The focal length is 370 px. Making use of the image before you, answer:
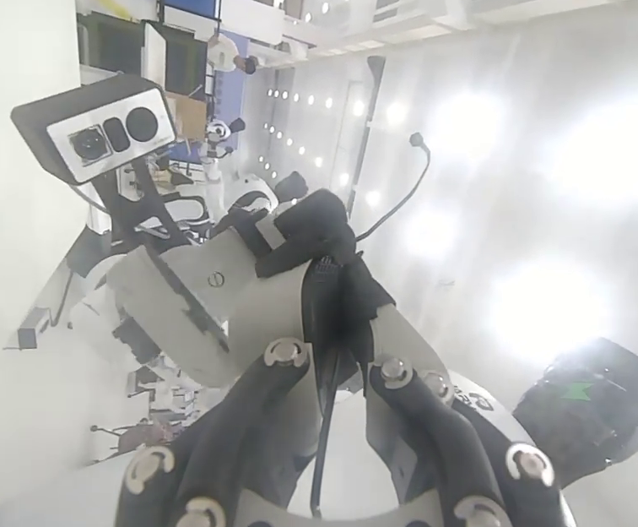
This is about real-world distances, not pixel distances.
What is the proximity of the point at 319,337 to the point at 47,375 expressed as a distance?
2865mm

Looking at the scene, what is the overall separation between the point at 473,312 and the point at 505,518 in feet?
16.772

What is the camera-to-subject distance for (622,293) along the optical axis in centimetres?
330.6

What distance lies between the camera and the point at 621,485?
328.2 cm

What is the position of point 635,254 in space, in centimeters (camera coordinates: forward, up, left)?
(322.6, 7.8, -293.6)

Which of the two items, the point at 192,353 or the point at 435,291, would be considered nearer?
the point at 192,353

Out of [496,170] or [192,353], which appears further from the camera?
[496,170]

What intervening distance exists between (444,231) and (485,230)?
2.168 feet

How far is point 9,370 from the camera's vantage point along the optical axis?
1944mm

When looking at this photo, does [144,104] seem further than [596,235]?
No

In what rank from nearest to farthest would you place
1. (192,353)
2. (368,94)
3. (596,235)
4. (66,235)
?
(192,353), (66,235), (596,235), (368,94)

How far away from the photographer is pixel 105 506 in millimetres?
377

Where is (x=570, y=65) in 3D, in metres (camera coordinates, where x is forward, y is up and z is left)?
(3.857, 2.108, -2.705)

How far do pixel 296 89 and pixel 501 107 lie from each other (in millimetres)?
3726

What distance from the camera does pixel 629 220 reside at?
10.743 feet

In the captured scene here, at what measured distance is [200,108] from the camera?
2.234 m

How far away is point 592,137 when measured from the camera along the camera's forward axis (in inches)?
141.94

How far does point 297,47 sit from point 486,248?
15.519 ft

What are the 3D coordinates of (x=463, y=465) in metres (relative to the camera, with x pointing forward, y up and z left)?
(0.066, -0.037, -0.027)

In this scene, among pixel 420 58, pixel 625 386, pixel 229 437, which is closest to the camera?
pixel 229 437

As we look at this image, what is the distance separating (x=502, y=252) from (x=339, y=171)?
3.530 m

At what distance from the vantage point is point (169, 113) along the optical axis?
0.223 m

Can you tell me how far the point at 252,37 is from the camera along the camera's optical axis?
596.5 centimetres
